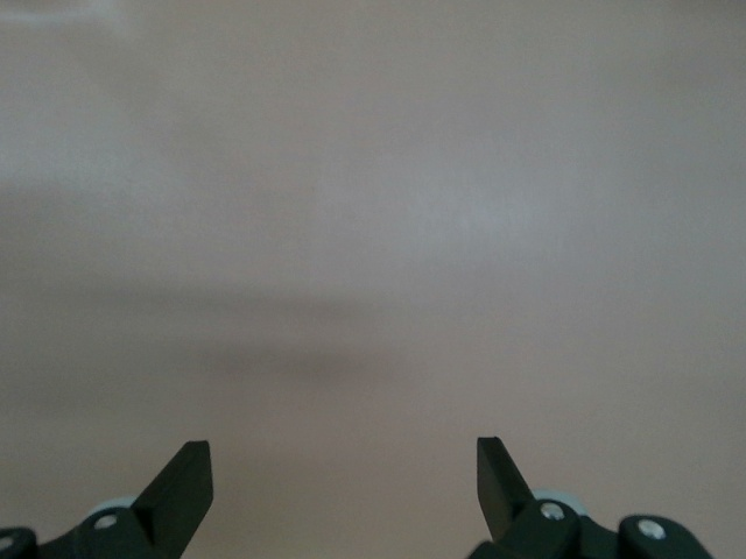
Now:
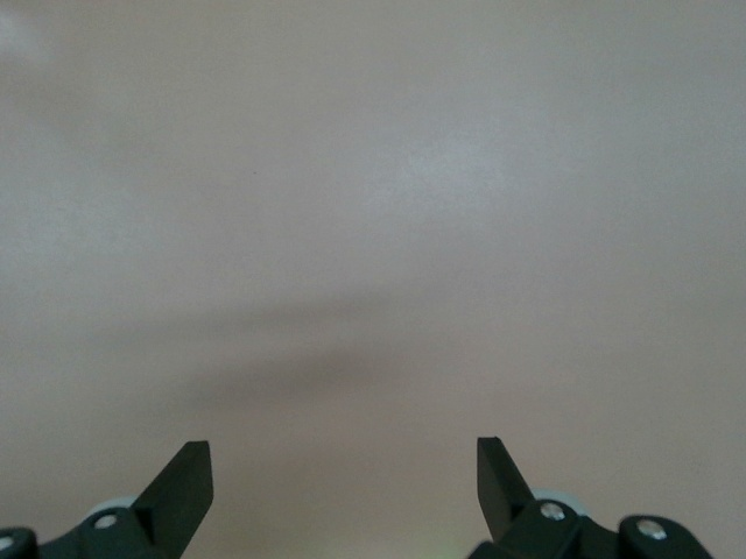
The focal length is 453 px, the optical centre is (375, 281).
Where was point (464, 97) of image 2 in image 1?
[541, 154]
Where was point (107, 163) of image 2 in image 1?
[166, 148]
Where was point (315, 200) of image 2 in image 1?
[368, 227]
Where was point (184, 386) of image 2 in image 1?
[193, 388]
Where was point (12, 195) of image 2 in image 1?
[64, 160]
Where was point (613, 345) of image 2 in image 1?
[643, 437]
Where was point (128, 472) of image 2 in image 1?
[116, 464]
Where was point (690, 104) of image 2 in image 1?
out of view
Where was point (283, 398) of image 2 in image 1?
[292, 422]
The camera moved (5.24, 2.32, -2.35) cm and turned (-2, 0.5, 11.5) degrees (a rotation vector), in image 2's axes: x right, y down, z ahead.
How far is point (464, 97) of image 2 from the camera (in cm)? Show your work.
Same point in image 1: (541, 154)
Lens distortion: small
With the camera's turn undone = (541, 154) rotated by (2, -0.5, -11.5) degrees = (508, 107)
Shift in x = 508 - 464 = 44 px
Pixels from centre = 508 - 375 = 133 px
Depth = (focal length * move right - pixels from centre * move ahead) / shift = (453 * 5.24 - 133 * (-2.35)) / 44 = (2373.72 - (-312.55)) / 44 = 2686.27 / 44 = 61.1 cm
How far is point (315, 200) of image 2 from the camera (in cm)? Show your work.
Same point in image 1: (368, 227)
Lens distortion: small
With the camera's turn undone = (368, 227) rotated by (2, -0.5, -11.5) degrees = (352, 214)
Shift in x = 352 - 315 = 37 px
Pixels from centre = 352 - 375 = -23 px
Depth = (focal length * move right - pixels from centre * move ahead) / shift = (453 * 5.24 - (-23) * (-2.35)) / 37 = (2373.72 - 54.05) / 37 = 2319.67 / 37 = 62.7 cm
